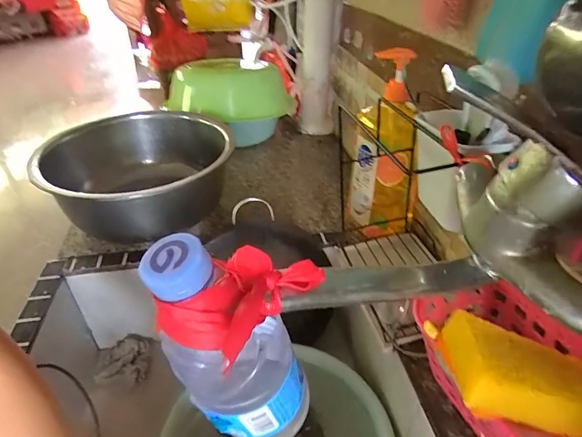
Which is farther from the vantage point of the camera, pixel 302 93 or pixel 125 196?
pixel 302 93

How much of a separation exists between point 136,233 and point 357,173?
37.6cm

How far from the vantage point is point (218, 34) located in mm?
1247

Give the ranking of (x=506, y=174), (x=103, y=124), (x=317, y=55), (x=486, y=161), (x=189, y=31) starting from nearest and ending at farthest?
(x=506, y=174) → (x=486, y=161) → (x=103, y=124) → (x=317, y=55) → (x=189, y=31)

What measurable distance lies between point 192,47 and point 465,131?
1121 millimetres

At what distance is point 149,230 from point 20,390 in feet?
1.20

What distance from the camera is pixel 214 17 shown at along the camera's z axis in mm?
1215

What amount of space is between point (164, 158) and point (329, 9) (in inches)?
19.78

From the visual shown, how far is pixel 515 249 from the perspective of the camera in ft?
0.80

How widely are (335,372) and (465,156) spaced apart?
38.7cm

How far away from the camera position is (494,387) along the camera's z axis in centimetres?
25.5

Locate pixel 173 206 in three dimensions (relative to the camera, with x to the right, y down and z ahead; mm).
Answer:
(-203, -22, 671)

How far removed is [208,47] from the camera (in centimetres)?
127.9

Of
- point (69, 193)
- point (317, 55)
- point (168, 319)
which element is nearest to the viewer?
point (168, 319)

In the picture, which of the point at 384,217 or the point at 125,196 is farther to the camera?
the point at 384,217

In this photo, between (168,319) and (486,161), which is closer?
(168,319)

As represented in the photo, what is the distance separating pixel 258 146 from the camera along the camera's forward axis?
0.98 meters

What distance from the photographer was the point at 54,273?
0.61m

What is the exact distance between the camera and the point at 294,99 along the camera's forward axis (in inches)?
42.05

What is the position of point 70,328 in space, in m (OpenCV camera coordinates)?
(-0.362, 0.180, 0.634)

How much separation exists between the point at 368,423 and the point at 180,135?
2.063ft

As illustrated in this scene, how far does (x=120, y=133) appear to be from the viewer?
0.77 m

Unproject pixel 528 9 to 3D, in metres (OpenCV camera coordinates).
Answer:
(0.222, -0.195, 0.362)
